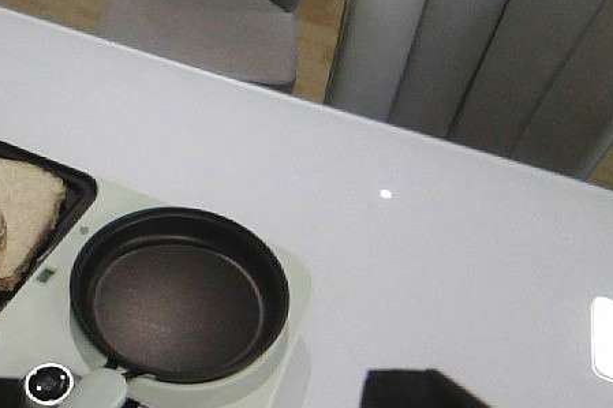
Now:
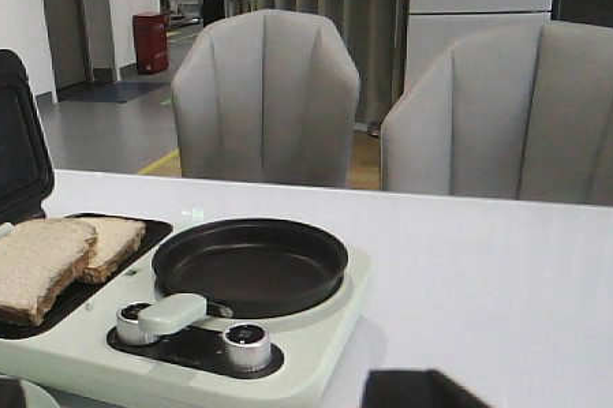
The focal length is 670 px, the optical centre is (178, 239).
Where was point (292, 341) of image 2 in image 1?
out of view
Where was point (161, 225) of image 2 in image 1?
[84, 181]
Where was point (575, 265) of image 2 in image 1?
[514, 263]
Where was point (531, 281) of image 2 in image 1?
[467, 285]
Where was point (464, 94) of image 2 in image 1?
out of view
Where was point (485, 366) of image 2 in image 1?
out of view
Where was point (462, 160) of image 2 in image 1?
[428, 26]
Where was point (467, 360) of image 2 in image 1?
hidden
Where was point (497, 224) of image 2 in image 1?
[449, 183]
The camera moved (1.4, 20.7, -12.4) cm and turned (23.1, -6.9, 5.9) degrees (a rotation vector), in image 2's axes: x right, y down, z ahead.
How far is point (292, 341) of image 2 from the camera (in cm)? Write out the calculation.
Same point in image 1: out of view, so can't triangulate
Depth by eye: about 47.6 cm
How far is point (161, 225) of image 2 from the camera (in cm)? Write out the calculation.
Same point in image 1: (84, 181)
Lens distortion: small
Corrected for the turn = (84, 181) rotated by (-23.1, 6.9, -5.9) degrees = (172, 464)
Disparity in y = 464 - 225 = 239 px
Pixels from centre = 464 - 239 = 225 px
Depth = (focal length * move down - pixels from centre * move ahead) / disparity = (670 * 20.7 - 225 * (-12.4)) / 239 = (13869 - (-2790)) / 239 = 16659 / 239 = 69.7 cm
